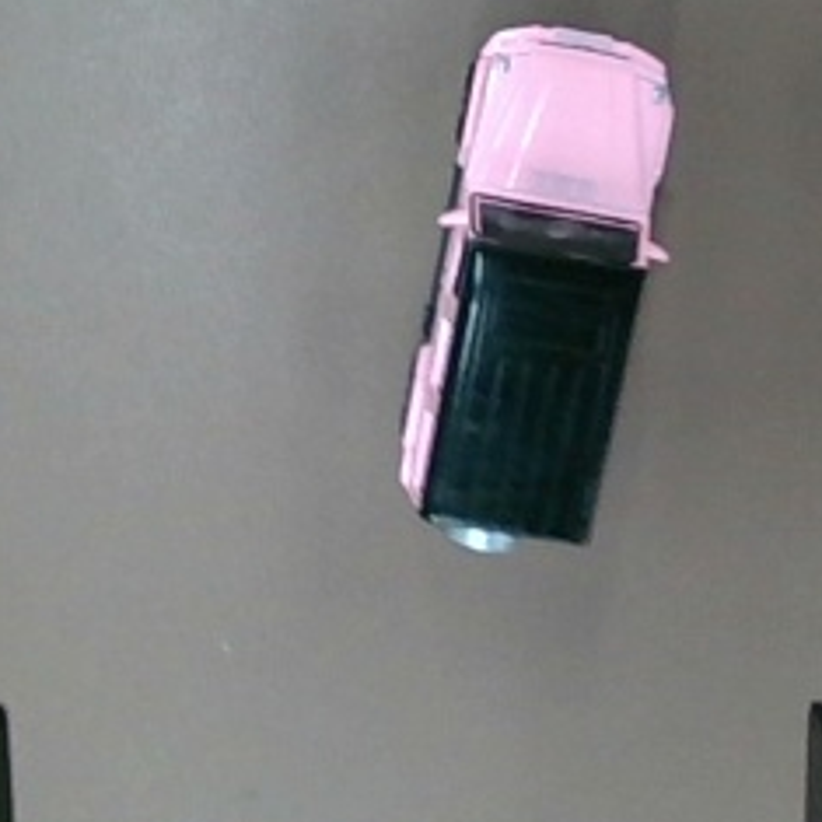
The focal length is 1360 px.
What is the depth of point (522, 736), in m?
0.390
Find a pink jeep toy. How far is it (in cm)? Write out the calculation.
Pixel: (568, 113)
Opposite edges: (495, 550), (591, 37)
Span in pixels = √((591 − 495)² + (550 − 37)²) = 522 px
Real span ≈ 12.8 cm
Depth = focal length × real span ÷ span in pixels = 1360 × 12.8 ÷ 522 = 33.3 cm
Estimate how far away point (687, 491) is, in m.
0.381
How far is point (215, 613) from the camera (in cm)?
37.8
